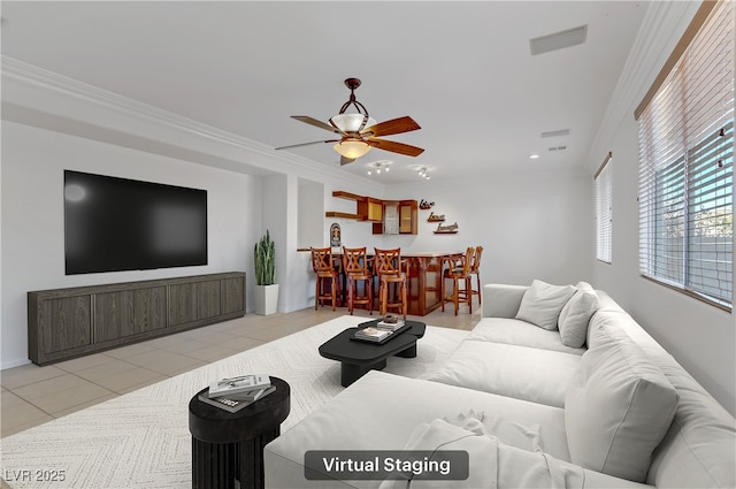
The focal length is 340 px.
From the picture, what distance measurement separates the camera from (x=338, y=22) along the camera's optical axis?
214cm

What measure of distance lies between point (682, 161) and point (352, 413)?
2.14m

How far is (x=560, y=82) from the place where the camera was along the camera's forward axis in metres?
2.95

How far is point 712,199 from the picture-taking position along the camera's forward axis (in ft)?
4.80

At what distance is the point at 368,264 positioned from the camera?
5.87m

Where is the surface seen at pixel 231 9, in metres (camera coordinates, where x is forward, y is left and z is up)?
(2.04, 0.82, 1.42)

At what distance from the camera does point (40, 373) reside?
3076mm

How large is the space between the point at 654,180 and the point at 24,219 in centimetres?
543

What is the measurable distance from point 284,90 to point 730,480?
3403 millimetres

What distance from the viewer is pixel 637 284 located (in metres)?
2.63

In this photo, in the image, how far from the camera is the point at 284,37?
231 centimetres

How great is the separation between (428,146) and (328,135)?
152 centimetres

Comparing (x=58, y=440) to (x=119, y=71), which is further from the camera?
(x=119, y=71)

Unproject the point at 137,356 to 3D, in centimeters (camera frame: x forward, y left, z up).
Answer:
(351, 240, -116)

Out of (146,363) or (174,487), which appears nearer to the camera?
(174,487)

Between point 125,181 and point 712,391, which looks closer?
point 712,391

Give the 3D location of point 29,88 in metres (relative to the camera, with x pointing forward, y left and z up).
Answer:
(2.80, 2.82, 1.30)

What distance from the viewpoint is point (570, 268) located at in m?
6.52

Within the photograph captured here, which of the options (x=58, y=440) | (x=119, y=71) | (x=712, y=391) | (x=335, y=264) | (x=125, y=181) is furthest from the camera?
(x=335, y=264)

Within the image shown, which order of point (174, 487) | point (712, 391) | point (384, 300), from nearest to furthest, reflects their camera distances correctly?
1. point (712, 391)
2. point (174, 487)
3. point (384, 300)

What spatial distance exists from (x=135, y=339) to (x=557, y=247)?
7.04 metres

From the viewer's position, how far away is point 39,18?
214cm

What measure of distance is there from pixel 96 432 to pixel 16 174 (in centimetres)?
278
